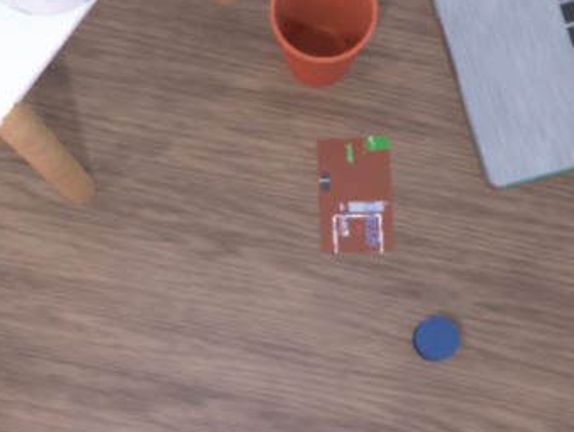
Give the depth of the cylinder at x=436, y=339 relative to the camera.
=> about 72.3 cm
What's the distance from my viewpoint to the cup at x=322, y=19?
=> about 77.1 cm
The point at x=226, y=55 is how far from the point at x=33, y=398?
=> about 29.2 cm
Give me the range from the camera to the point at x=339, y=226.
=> about 75.7 cm
